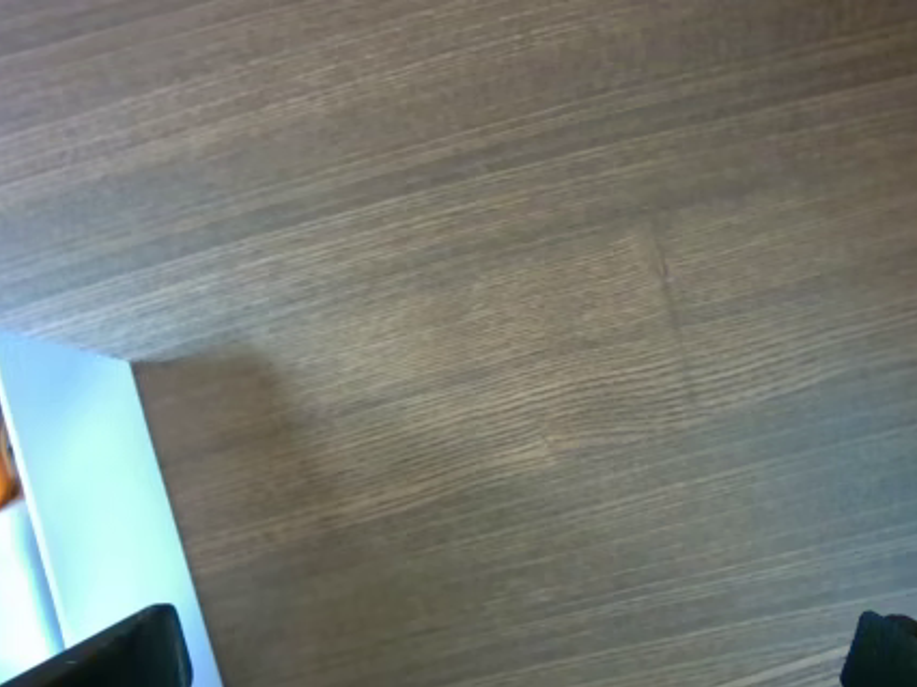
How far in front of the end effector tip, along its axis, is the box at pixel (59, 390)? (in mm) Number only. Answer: 174
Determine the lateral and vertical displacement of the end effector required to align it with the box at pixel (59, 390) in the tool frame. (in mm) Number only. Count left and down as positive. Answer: (190, 44)
